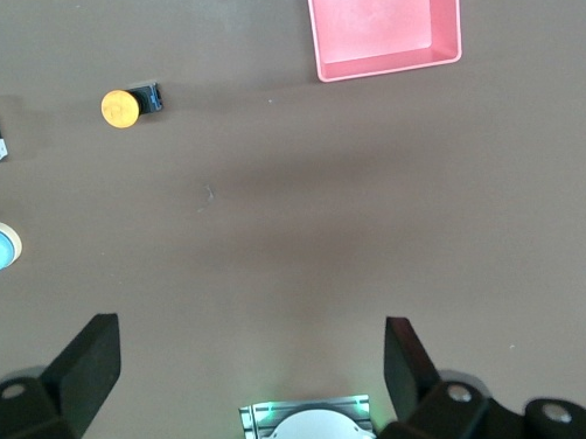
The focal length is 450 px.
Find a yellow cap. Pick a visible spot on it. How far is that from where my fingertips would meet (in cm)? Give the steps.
Where the fingertips would meet: pixel (256, 328), depth ≈ 16.4 cm
Yellow cap: pixel (118, 103), depth ≈ 45.6 cm
Ahead = object depth − fingertip depth = 45.6 − 16.4 = 29.2 cm
Right of the fingertips ≈ -15.9 cm
Down from the fingertips ≈ -12.1 cm
Distance = √(ahead² + right² + down²) = √(29.2² + (-15.9)² + (-12.1)²) = 35.4 cm
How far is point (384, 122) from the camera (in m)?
0.542
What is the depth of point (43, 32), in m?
0.507
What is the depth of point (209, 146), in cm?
55.1
